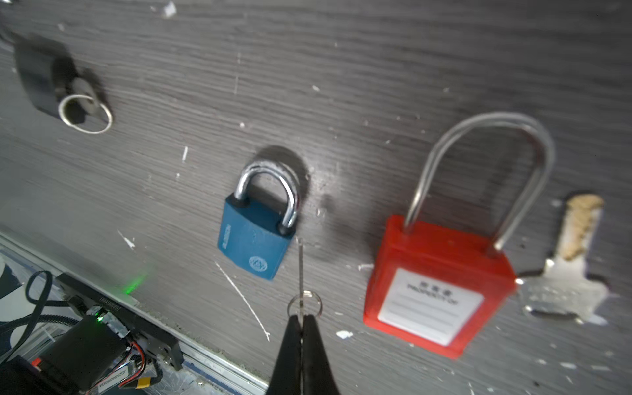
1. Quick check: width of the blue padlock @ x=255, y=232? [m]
0.036
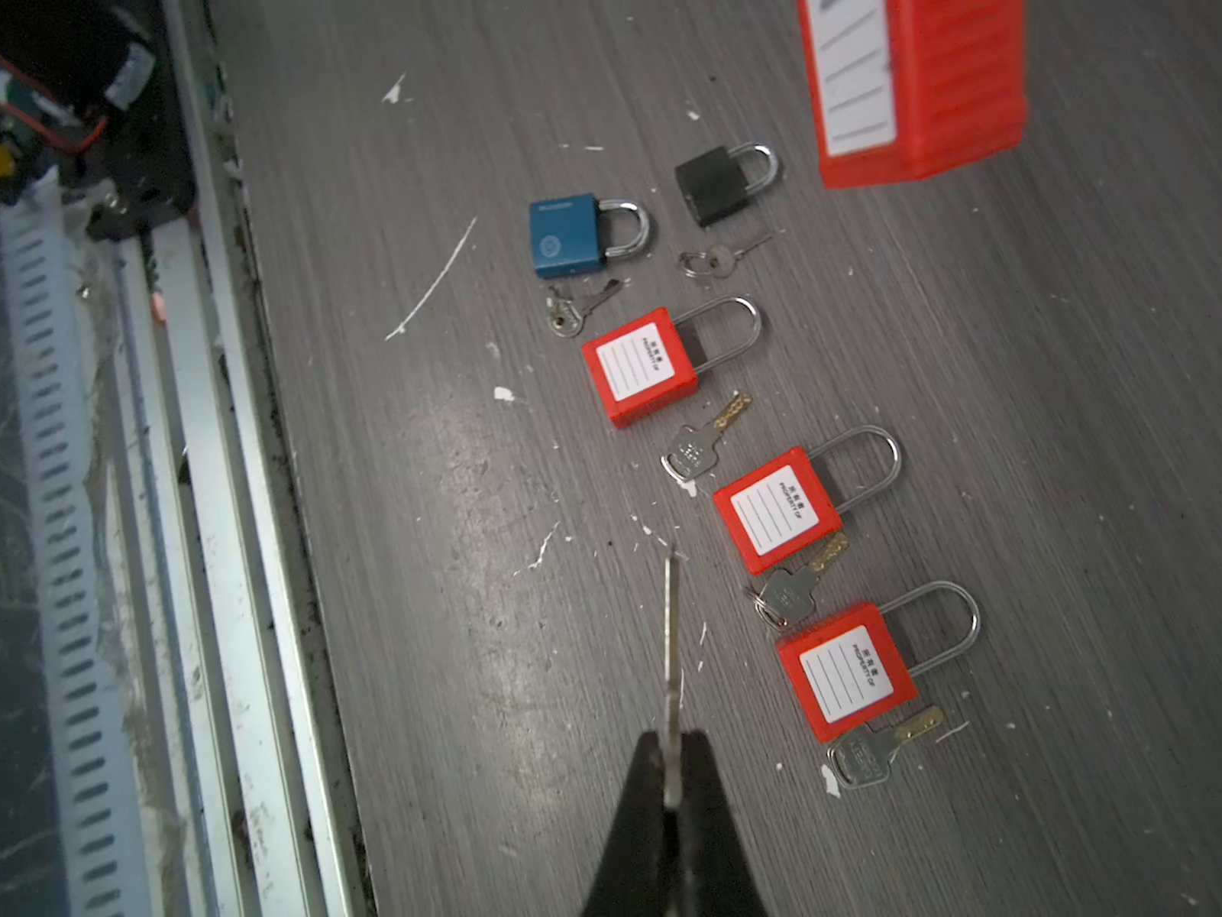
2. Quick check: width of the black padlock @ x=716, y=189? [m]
0.033
